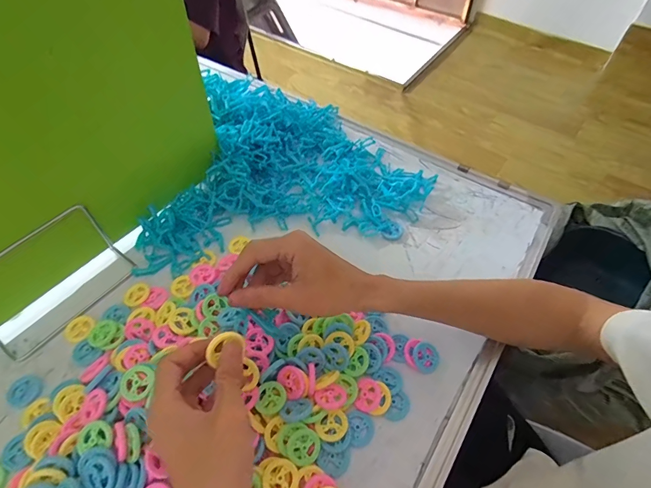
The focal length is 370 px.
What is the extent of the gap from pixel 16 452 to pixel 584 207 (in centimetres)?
101.4

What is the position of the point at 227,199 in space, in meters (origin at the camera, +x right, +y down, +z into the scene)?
(-0.129, -0.059, 0.492)

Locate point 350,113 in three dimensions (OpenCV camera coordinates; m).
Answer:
(0.102, -0.534, 1.527)

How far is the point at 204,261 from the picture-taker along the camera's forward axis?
45.7 centimetres

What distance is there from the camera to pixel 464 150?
4.476ft

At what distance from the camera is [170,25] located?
414mm

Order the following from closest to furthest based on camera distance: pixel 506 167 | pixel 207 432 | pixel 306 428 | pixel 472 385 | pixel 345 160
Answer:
pixel 207 432, pixel 306 428, pixel 472 385, pixel 345 160, pixel 506 167

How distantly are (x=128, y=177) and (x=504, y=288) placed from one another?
0.46 m

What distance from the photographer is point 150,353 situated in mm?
367

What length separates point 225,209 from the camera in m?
0.50

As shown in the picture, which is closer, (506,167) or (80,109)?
(80,109)

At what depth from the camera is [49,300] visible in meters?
0.43

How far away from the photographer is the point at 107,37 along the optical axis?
42.3 cm

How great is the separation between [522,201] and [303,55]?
1.48 m

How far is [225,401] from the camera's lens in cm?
25.4

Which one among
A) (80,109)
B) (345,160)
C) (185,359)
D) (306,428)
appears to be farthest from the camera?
(345,160)

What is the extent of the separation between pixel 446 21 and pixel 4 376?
2078mm

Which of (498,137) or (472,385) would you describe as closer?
(472,385)

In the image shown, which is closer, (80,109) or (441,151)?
(80,109)

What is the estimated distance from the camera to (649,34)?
1291 millimetres

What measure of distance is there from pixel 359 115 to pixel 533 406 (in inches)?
46.38

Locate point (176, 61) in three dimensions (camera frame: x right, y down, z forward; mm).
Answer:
(-175, -214, 438)

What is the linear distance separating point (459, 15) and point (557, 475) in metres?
1.92
